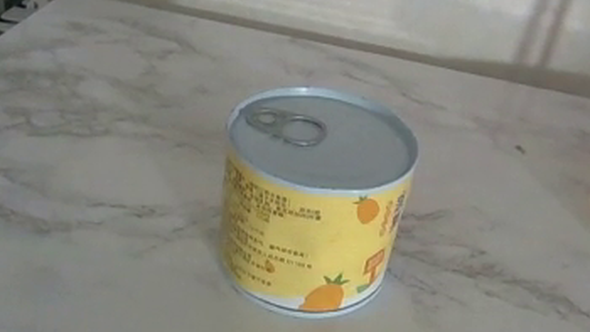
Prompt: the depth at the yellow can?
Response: 9.1 inches

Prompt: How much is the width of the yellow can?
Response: 2.7 inches

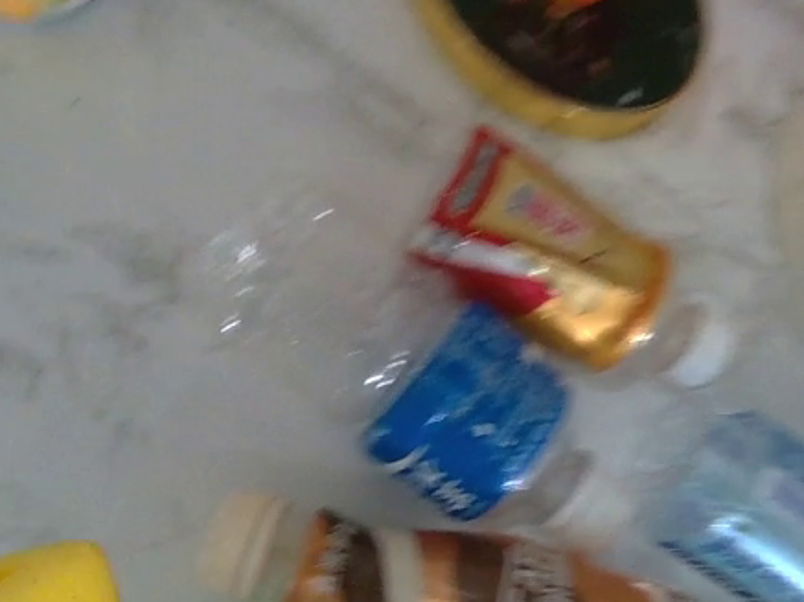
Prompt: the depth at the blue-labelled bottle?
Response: 8.6 inches

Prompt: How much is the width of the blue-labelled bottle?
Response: 2.4 inches

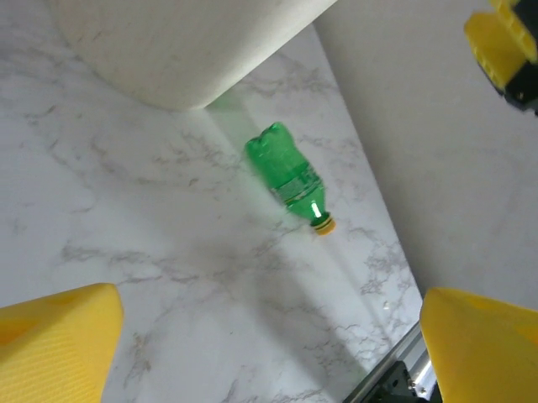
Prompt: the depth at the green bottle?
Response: 16.1 inches

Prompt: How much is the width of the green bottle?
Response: 2.4 inches

